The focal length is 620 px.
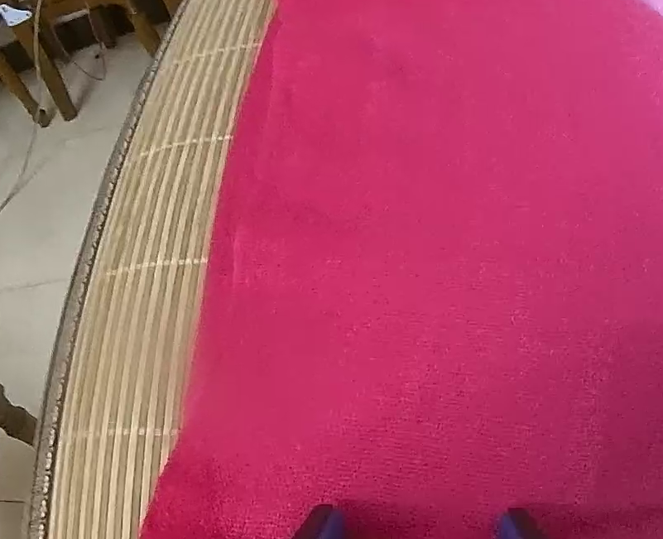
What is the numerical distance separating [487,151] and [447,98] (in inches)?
1.60

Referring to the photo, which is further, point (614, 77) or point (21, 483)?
point (21, 483)

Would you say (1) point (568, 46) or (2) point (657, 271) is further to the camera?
(1) point (568, 46)

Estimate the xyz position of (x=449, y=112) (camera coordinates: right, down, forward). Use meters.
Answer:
(0.045, -0.063, 0.237)

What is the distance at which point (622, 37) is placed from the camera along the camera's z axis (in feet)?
0.805

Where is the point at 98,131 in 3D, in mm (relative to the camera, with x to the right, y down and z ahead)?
(-671, -408, 1666)

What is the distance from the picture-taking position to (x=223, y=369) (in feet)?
0.639

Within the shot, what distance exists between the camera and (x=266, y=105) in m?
0.262

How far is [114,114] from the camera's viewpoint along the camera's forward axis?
1693 millimetres

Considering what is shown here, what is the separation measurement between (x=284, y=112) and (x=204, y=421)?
133 millimetres

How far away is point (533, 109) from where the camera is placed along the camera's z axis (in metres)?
0.230

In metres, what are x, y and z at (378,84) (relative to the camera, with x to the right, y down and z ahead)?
(0.018, -0.078, 0.254)

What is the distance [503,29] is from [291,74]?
97mm

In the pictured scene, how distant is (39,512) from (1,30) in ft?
5.911

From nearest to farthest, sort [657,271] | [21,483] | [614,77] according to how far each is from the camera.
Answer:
[657,271], [614,77], [21,483]

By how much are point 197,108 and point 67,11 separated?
1.404 meters

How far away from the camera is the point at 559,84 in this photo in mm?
236

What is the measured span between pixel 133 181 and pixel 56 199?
1.455 m

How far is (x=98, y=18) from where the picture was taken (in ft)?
6.083

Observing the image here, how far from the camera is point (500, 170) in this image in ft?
0.670

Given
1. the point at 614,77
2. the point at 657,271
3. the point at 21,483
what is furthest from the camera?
the point at 21,483

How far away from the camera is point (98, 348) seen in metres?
0.226

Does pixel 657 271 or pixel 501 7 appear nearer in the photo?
pixel 657 271
